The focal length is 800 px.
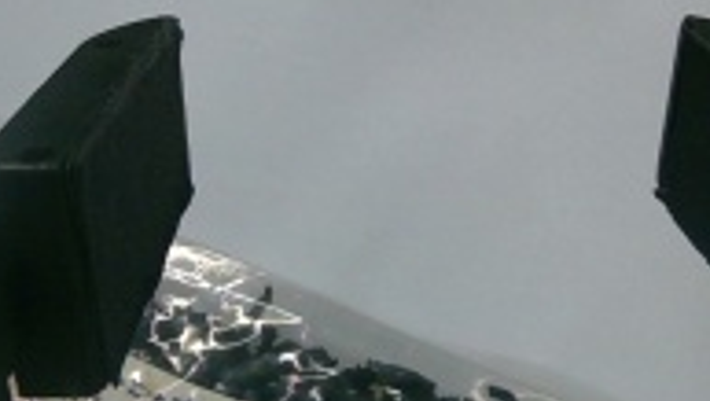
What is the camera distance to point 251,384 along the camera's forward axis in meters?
0.219

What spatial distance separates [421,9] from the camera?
1.061ft

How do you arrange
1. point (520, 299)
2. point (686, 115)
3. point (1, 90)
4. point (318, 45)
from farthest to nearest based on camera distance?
point (318, 45) → point (1, 90) → point (520, 299) → point (686, 115)

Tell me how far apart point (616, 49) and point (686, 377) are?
0.137 m

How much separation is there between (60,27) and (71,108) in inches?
9.30

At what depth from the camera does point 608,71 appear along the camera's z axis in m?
0.316

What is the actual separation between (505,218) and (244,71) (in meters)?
0.110

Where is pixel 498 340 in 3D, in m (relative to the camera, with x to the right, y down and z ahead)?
(0.044, 0.042, 0.249)

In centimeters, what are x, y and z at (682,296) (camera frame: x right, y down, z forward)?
(10.9, 3.1, 26.7)

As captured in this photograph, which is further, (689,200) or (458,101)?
(458,101)

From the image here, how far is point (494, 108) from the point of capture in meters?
0.300

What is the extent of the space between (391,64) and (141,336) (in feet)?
0.460

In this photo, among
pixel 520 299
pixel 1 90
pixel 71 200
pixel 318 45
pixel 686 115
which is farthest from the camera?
pixel 318 45

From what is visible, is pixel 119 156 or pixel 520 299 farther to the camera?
pixel 520 299

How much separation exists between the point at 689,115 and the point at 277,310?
161 millimetres

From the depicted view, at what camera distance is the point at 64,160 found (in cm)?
7.5

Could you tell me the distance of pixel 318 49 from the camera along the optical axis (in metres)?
0.306

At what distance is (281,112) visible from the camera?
288 mm

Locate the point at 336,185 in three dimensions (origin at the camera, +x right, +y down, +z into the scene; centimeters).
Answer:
(-0.6, -0.6, 27.5)

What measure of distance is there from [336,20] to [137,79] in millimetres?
233

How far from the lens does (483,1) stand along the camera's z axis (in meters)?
0.329

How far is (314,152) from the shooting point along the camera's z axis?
0.923 feet

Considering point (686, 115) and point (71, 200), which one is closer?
point (71, 200)
